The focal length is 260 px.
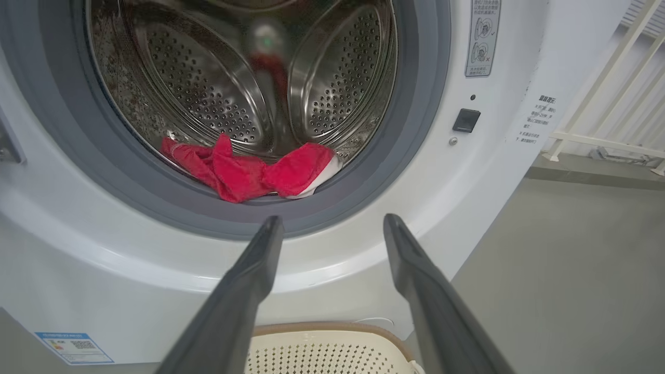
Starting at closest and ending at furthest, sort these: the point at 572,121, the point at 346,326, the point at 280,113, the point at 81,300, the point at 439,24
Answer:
the point at 439,24, the point at 81,300, the point at 346,326, the point at 280,113, the point at 572,121

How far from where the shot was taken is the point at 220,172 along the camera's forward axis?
11.62 inches

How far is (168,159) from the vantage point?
295 millimetres

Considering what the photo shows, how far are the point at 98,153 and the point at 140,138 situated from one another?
0.074 metres

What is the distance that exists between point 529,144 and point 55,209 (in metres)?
0.459

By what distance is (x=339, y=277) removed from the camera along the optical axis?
0.327 meters

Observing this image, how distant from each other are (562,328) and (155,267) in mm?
856

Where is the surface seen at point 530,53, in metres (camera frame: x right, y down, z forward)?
(0.162, -0.106, 0.198)

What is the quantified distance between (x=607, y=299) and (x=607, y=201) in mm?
740

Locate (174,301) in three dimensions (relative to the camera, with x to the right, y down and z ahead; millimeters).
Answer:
(-192, 145, 302)

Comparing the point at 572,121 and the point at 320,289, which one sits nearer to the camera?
the point at 320,289

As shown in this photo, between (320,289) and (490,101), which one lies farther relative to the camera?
(320,289)

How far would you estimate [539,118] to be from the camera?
231 millimetres

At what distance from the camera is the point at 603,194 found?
1197 millimetres

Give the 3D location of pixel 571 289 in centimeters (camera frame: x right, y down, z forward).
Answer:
(67.7, 30.4, 68.4)

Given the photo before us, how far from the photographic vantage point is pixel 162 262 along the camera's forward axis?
11.07 inches

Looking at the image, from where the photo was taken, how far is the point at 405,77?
22.4 cm

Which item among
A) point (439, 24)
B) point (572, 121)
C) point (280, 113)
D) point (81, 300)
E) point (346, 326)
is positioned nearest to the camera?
point (439, 24)

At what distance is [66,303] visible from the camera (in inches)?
10.86

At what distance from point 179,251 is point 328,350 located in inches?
11.19

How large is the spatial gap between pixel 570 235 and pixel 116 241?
4.169ft

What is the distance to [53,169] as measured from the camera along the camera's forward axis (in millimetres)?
201
